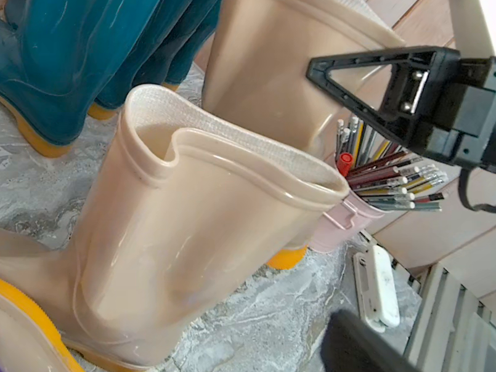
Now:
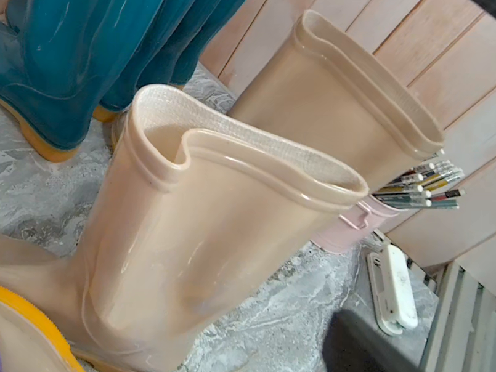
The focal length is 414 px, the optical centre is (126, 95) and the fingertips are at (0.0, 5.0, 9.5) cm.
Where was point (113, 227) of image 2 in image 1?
[104, 221]
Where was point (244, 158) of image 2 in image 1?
[232, 157]
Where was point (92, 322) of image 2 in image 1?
[82, 313]
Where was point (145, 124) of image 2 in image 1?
[137, 122]
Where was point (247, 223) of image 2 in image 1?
[234, 219]
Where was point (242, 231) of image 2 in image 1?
[228, 227]
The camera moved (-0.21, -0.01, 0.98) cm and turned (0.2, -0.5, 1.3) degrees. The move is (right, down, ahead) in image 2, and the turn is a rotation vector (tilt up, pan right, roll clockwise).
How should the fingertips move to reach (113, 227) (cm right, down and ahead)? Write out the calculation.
Same point in image 1: (104, 221)
Lens distortion: small
Corrected for the turn = (104, 221) rotated by (-0.2, 0.5, -1.3) degrees = (110, 223)
Shift in y = 223 - 227 = -4 px, too small to triangulate
Depth by eye ≈ 24.1 cm
Right of the camera ≈ -0.7 cm
Down from the camera ≈ 7.2 cm
From the fingertips = (right, down, depth) - fingertips = (-0.7, 7.2, 24.1) - (0.0, 5.0, 9.5) = (-0.7, 2.2, 14.6) cm
Between the fingers? no
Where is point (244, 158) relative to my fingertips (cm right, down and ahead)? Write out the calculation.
Same point in image 1: (232, 157)
Lens distortion: small
Corrected for the turn = (232, 157) rotated by (-0.2, 0.5, -1.3) degrees = (237, 156)
Shift in x = 237 - 244 = -7 px, too small to triangulate
Depth by eye ≈ 22.6 cm
Right of the camera ≈ 6.5 cm
Down from the camera ≈ 3.2 cm
From the fingertips = (right, down, depth) - fingertips = (6.5, 3.2, 22.6) - (0.0, 5.0, 9.5) = (6.5, -1.8, 13.1) cm
Between the fingers? no
